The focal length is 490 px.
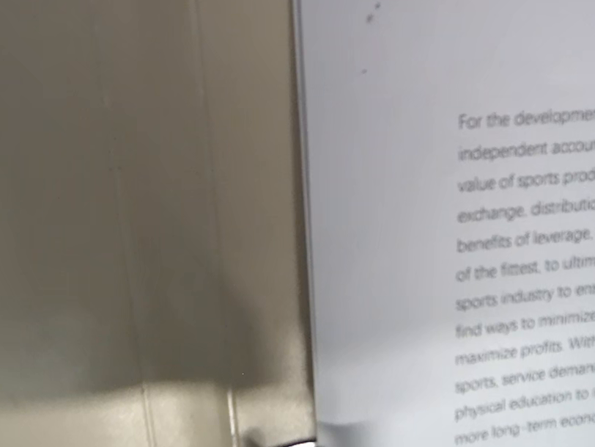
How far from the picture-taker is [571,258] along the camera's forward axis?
118 mm

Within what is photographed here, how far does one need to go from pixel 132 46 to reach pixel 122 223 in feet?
0.12

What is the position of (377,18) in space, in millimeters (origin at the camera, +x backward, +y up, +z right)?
(-102, 40, 16)

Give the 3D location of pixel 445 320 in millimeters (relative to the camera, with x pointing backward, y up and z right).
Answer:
(-118, -21, 34)

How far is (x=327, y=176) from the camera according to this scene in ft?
0.35

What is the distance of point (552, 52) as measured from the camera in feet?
0.35

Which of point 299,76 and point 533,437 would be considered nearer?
point 299,76

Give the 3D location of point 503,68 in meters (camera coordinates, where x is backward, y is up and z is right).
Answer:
(-0.107, 0.031, 0.044)

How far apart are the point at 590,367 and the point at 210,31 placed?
11.6 cm

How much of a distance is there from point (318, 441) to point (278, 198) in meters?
0.06

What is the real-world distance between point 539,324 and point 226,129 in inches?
3.34

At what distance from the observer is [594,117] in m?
0.11

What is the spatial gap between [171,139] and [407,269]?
0.06 m

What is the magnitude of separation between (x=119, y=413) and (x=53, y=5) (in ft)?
0.28

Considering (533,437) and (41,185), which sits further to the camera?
(533,437)

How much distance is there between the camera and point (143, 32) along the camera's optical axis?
3.87 inches

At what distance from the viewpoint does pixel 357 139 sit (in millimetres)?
107

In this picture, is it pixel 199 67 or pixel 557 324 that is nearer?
pixel 199 67

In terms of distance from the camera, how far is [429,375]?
12.1 cm

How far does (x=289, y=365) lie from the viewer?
0.385 feet

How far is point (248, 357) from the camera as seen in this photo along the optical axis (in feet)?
0.38
